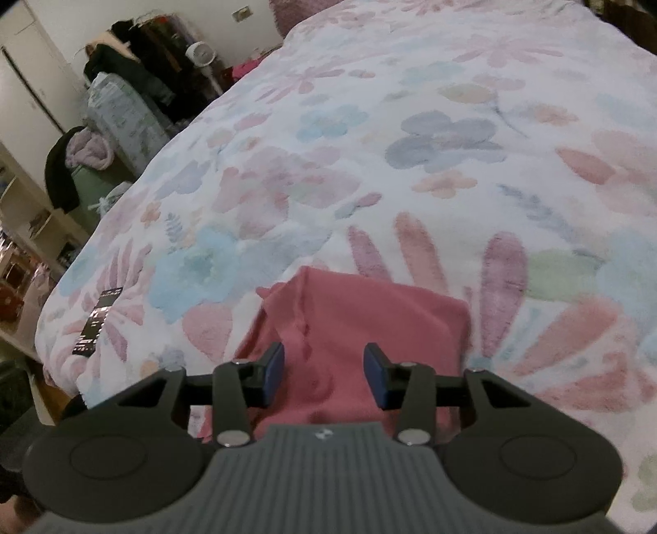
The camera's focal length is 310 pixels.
Measure the garment at 361,320 to the bedspread at 410,143, straight line. Answer in a sentence. The estimated distance from the bedspread at 410,143 to the garment at 361,320 is 32.0 cm.
Compute the depth of the garment at 361,320 in camera coordinates. Answer in a sentence. The garment at 361,320 appears at a camera distance of 25.4 cm.
Distance from the surface at 387,139 to the surface at 160,263? Answer in a sentence. Measured point to point, the surface at 160,263 and the surface at 387,139 are 44.3 cm apart.
The bedspread at 410,143 is how far from the camera? Answer in a sentence. Looking through the camera, the bedspread at 410,143 is about 43.8 cm away.
The surface at 93,386 and the surface at 234,171: how much farther off is the second one? Answer in a sentence. The camera's distance to the surface at 234,171 is greater than its distance to the surface at 93,386 by 21.4 cm.
The surface at 160,263 vs the surface at 225,24: is the first one nearer the camera? Yes
I want to know how far the surface at 387,139 is from the camera. Answer in a sentence. The camera's distance to the surface at 387,139 comes out to 46.5 cm.
How far from the camera would you say the surface at 65,243 is? Answer in a sentence. From where the picture was taken, the surface at 65,243 is about 215.8 cm away.
